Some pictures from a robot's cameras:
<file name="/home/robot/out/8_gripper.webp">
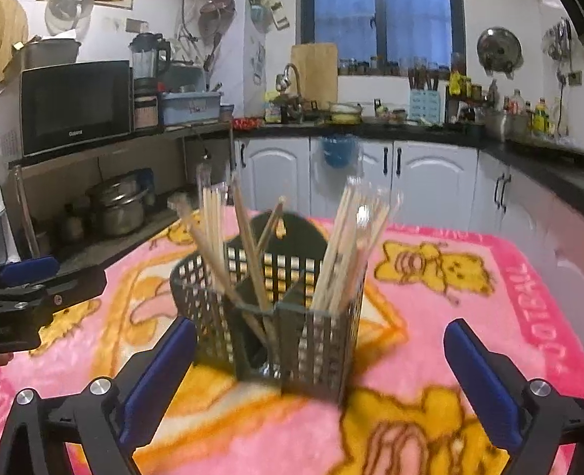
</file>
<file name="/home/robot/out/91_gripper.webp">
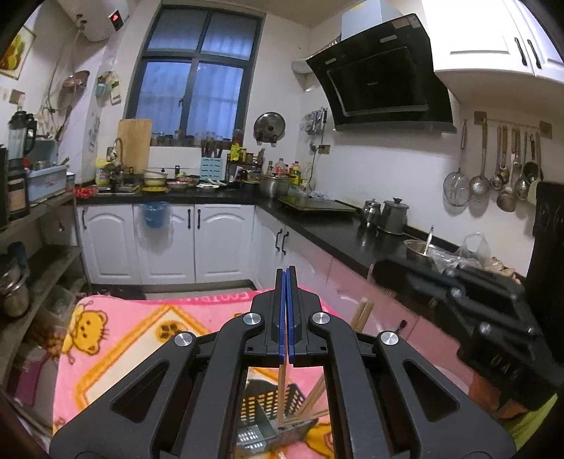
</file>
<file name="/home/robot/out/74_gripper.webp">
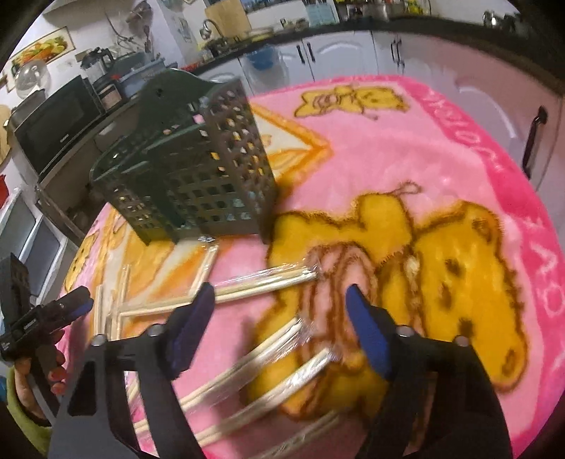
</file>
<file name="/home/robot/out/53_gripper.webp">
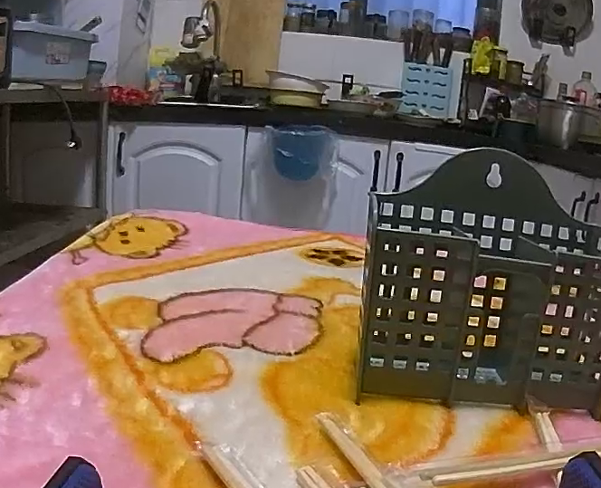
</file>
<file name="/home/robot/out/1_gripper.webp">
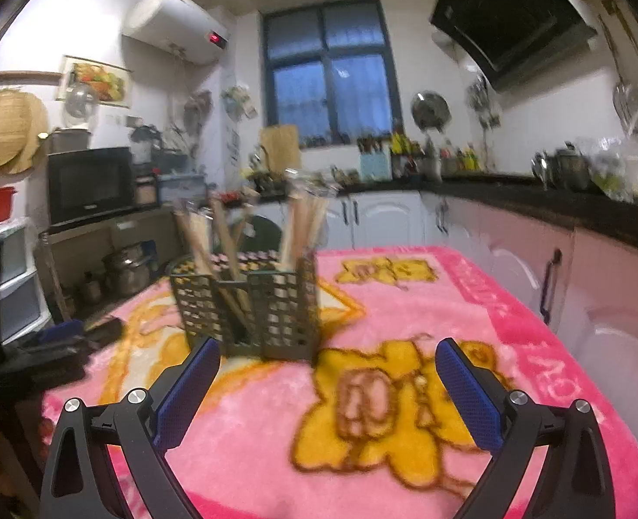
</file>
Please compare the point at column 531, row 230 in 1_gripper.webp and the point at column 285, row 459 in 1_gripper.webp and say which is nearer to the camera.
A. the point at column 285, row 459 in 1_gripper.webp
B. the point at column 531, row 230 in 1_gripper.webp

A

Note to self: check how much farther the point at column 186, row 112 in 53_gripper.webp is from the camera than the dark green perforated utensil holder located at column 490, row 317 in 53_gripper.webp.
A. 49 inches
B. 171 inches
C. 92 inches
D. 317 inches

A

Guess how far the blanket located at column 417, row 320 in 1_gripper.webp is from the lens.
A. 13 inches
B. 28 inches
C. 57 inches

A

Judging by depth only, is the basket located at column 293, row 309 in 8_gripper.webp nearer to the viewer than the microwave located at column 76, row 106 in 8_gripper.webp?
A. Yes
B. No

A

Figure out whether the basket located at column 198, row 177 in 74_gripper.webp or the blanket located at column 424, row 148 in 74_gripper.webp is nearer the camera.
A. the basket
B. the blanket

A

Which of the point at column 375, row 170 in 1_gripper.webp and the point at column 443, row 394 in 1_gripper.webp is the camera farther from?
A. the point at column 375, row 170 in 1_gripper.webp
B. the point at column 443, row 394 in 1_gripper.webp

A

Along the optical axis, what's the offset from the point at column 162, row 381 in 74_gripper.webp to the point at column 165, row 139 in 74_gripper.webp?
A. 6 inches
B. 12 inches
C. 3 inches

C

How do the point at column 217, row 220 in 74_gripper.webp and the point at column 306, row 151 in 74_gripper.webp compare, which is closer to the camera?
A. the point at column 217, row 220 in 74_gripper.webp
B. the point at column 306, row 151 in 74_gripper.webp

A

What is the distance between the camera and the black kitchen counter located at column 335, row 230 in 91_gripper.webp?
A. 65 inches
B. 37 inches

B

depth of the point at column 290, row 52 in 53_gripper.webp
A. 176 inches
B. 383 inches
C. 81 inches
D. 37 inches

C

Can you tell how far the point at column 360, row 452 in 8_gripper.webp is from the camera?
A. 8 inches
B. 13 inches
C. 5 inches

A

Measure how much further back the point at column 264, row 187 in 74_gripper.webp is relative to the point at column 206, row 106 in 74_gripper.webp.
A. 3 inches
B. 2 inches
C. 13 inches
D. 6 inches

A

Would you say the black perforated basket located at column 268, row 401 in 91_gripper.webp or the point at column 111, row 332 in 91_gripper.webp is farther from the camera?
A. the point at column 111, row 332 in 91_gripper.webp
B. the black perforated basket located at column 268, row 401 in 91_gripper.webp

A

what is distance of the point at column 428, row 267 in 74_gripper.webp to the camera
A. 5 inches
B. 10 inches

A

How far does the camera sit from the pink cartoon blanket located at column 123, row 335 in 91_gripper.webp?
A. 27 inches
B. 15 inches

B

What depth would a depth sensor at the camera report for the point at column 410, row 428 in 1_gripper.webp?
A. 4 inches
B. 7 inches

B

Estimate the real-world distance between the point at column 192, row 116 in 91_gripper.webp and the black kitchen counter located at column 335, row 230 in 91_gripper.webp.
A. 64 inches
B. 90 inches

A

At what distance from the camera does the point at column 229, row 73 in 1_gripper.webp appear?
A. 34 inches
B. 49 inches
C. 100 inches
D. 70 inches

D

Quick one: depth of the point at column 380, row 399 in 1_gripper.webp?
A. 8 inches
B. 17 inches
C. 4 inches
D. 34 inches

A

